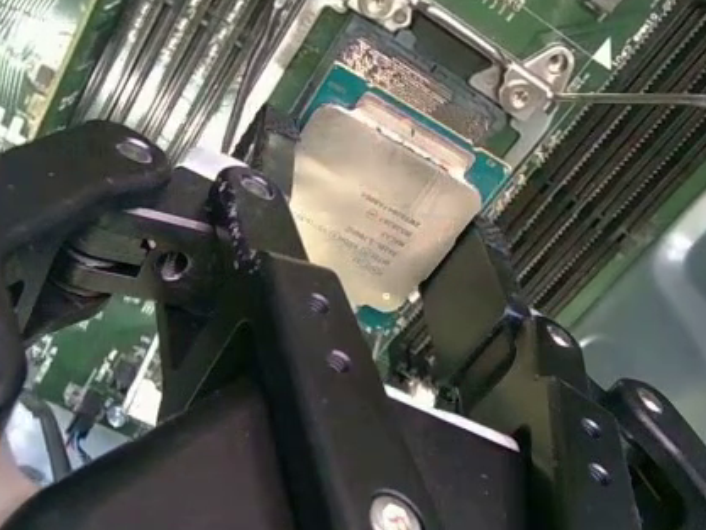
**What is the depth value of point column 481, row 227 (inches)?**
6.0 in.

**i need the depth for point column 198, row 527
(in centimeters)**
6.3 cm.

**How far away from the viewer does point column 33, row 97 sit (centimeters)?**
18.3 cm.

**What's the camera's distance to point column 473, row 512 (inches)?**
3.2 in.

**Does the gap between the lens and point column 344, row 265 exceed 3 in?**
Yes.

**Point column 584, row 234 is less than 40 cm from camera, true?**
Yes.

